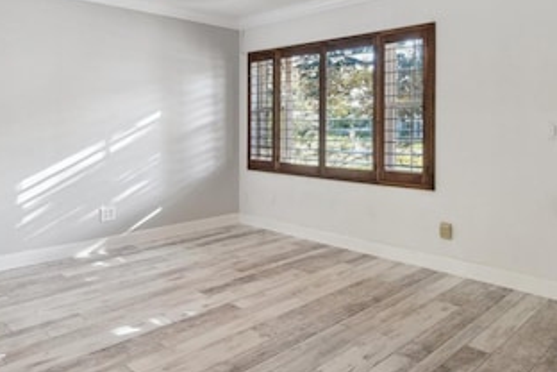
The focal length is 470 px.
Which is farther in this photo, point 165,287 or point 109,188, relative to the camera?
point 109,188

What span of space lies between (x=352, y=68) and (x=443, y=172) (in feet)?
4.54

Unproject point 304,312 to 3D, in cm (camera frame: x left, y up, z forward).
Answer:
(-18, -82, 325)

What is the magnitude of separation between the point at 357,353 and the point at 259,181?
3.24 m

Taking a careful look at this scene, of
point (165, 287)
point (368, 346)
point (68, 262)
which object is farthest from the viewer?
point (68, 262)

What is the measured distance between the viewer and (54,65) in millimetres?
4275

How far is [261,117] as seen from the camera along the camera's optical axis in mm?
5617

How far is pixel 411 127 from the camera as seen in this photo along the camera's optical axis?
4174 mm

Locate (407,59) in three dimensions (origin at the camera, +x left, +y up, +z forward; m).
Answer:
(-1.19, 1.17, 4.14)

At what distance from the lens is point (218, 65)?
5499 millimetres

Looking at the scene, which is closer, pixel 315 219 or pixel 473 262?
pixel 473 262

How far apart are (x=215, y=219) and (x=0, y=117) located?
2538 mm

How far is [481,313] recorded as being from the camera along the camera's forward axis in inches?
125

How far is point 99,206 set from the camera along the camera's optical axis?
4.71 meters

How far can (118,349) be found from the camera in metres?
2.76

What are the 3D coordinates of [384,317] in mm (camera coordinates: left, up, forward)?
(-702, -837, 3161)

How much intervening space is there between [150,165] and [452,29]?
3292 millimetres

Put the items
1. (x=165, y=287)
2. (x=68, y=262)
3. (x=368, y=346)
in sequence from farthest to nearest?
1. (x=68, y=262)
2. (x=165, y=287)
3. (x=368, y=346)

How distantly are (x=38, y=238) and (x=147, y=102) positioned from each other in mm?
1660

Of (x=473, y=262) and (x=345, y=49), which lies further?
(x=345, y=49)

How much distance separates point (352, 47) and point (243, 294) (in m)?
2.59

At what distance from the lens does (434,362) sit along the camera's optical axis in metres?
2.58

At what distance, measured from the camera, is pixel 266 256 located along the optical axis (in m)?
4.53
